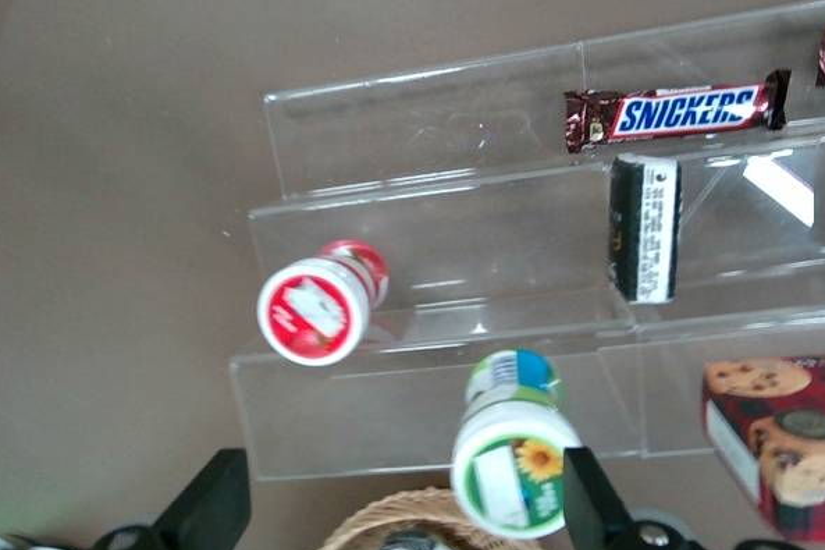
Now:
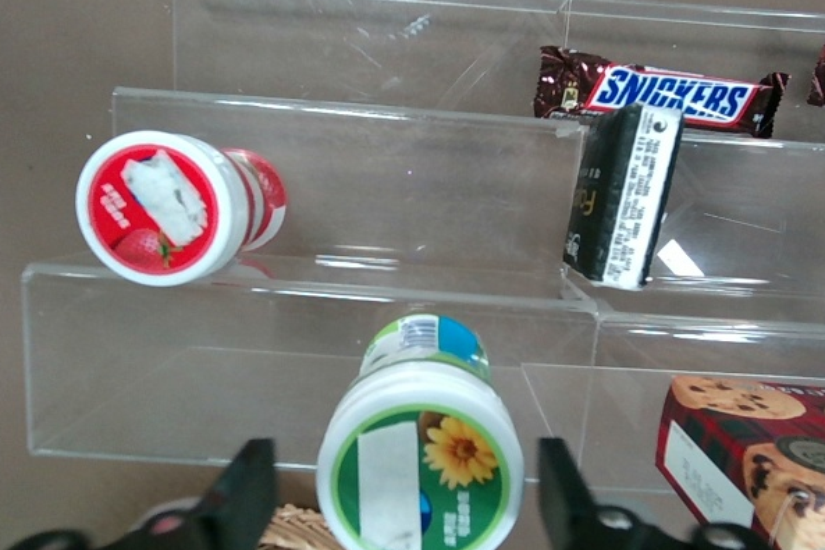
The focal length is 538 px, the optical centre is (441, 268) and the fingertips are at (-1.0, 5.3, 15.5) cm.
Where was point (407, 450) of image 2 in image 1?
[506, 464]
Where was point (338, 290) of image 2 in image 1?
[441, 341]
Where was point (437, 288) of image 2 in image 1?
[512, 327]
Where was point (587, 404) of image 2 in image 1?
[642, 394]
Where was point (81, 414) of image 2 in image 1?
[285, 451]
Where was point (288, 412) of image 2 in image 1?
[422, 431]
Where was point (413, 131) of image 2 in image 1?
[472, 197]
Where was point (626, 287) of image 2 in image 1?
[657, 301]
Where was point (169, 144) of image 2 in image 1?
[309, 272]
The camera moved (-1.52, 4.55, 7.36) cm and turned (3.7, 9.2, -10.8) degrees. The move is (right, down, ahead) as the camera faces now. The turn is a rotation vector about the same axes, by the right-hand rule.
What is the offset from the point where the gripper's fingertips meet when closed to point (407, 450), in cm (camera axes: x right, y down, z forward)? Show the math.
In image 1: (506, 464)
Lens distortion: small
With the camera's turn undone = (506, 464) rotated by (-3.7, -9.2, 10.8) degrees = (378, 505)
Shift in y = 505 - 450 = 55 px
Pixels from centre = 505 - 268 = 237 px
Depth = (focal length · move down - pixels from centre · move ahead) / shift = (538 · 4.55 - 237 · 7.36) / 55 = (2447.9 - 1744.32) / 55 = 703.58 / 55 = 12.8 cm
Right of the camera = (x - centre x) · depth / focal length = (407 - 441) · 12.8 / 538 = -0.8 cm
Down from the camera = (y - centre y) · depth / focal length = (450 - 268) · 12.8 / 538 = 4.3 cm
Offset = (right, down, depth) - fingertips = (-0.8, 4.3, 12.8) - (-1.0, 5.3, 15.5) = (0.2, -1.0, -2.7) cm
Between the fingers? maybe
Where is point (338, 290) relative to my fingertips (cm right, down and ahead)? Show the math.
In image 1: (441, 341)
Lens distortion: small
With the camera's turn undone = (441, 341) rotated by (-3.7, -9.2, 10.8) degrees = (336, 368)
Shift in y = 368 - 290 = 78 px
Pixels from centre = 368 - 268 = 100 px
Depth = (focal length · move down - pixels from centre · move ahead) / shift = (538 · 4.55 - 100 · 7.36) / 78 = (2447.9 - 736) / 78 = 1711.9 / 78 = 21.9 cm
Right of the camera = (x - centre x) · depth / focal length = (338 - 441) · 21.9 / 538 = -4.2 cm
Down from the camera = (y - centre y) · depth / focal length = (290 - 268) · 21.9 / 538 = 0.9 cm
Offset = (right, down, depth) - fingertips = (-4.2, 0.9, 21.9) - (-1.0, 5.3, 15.5) = (-3.2, -4.4, 6.4) cm
Between the fingers? no
